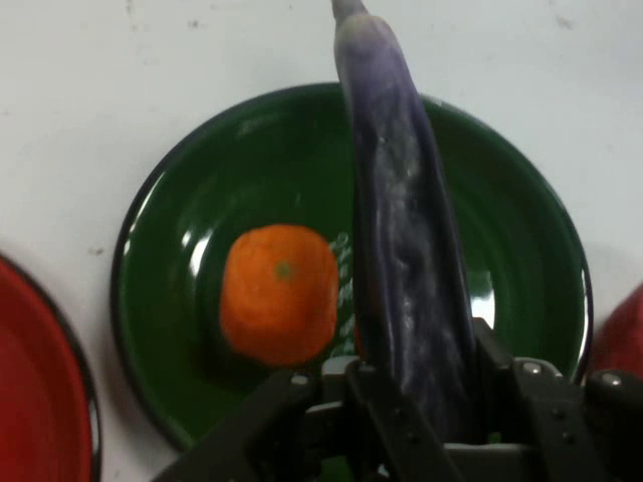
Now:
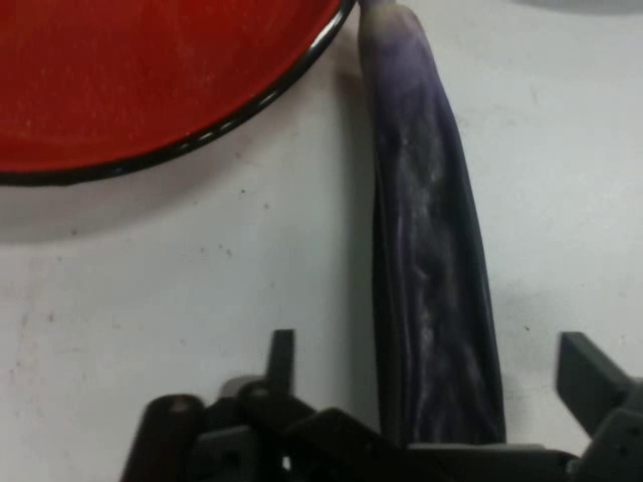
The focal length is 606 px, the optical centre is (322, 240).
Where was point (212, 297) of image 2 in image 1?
out of view
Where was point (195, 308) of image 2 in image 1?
out of view
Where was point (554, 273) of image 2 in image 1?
out of view
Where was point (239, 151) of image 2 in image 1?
out of view
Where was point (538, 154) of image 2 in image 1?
out of view
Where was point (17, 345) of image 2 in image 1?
out of view
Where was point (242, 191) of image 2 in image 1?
out of view
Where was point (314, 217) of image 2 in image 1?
out of view
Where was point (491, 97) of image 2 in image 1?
out of view
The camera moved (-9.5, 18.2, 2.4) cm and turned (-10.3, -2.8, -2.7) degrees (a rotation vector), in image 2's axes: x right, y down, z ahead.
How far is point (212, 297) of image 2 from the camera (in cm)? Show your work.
Same point in image 1: out of view, so can't triangulate
Estimated depth ≈ 22.4 cm
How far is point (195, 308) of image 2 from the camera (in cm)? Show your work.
Same point in image 1: out of view, so can't triangulate
Estimated depth ≈ 22.3 cm
